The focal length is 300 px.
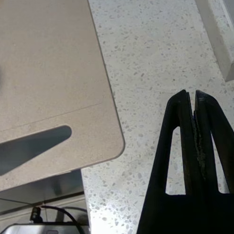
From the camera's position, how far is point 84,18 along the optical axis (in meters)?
0.38

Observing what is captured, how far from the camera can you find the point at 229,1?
0.936 feet

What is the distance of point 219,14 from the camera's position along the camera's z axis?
0.30 m

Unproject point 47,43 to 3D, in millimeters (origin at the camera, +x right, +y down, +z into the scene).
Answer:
(-80, -87, 371)

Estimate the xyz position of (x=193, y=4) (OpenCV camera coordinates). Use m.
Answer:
(0.094, -0.138, 0.359)

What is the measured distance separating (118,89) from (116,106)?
0.066 ft

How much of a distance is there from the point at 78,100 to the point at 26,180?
3.82 inches

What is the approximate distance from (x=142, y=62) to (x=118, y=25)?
5.9 cm

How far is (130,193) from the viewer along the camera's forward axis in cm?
30.2

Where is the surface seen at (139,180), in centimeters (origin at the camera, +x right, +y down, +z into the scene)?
(2.4, 6.4, 30.4)

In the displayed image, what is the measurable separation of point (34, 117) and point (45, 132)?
0.02 meters

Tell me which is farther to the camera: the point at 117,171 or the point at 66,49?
the point at 66,49

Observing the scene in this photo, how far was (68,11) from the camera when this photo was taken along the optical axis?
382 mm

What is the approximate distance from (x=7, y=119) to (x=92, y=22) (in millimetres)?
148

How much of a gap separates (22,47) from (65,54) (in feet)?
0.18

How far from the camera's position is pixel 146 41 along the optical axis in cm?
35.3

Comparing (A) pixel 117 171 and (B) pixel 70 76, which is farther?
(B) pixel 70 76

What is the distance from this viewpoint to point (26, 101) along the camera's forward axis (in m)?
0.35

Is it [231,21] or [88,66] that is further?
[88,66]

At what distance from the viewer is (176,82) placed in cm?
33.1

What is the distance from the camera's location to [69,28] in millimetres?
373
